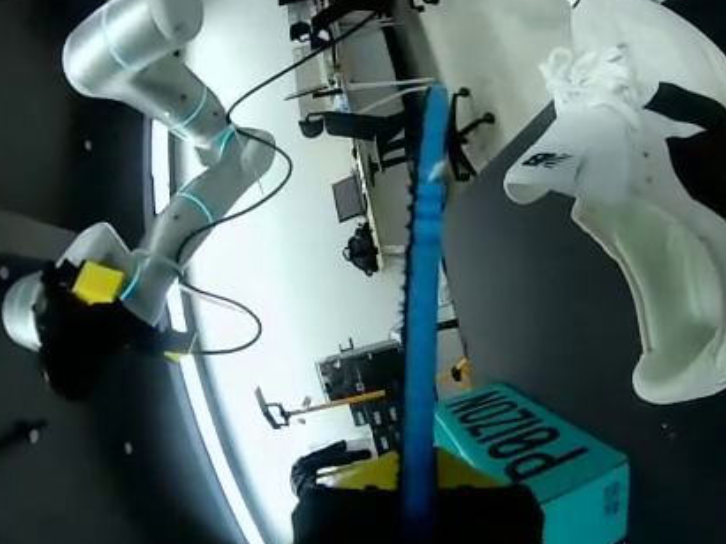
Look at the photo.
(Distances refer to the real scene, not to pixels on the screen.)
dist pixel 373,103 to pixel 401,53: 0.86 m
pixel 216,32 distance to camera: 3.38 m
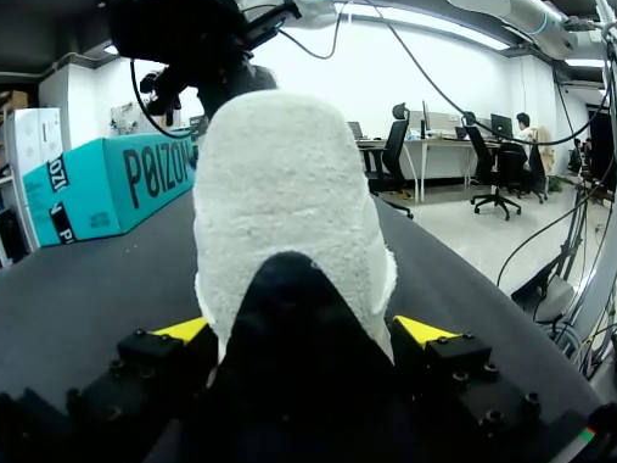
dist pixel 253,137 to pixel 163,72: 0.16 m
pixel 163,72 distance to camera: 0.15 m
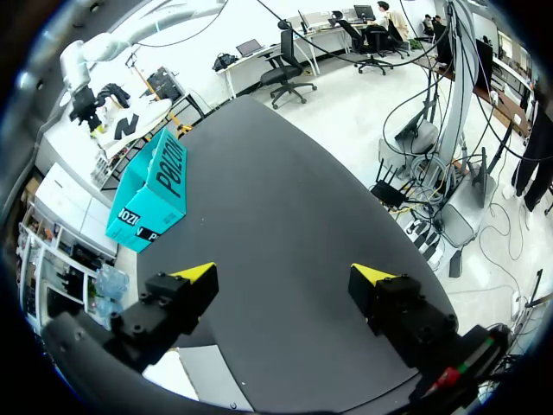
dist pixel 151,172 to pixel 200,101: 2.99 m
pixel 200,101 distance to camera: 2.62 m
